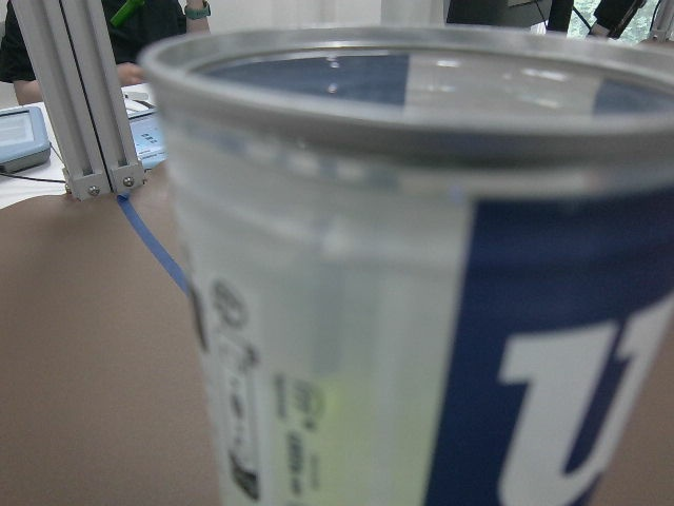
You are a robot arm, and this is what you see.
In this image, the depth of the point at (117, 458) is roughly 253 mm.
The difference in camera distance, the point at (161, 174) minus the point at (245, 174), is 383 mm.
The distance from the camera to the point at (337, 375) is 118 mm.
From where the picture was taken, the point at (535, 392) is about 135 mm away.
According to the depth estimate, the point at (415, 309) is 115 mm from the camera.
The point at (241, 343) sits 134 mm from the camera.
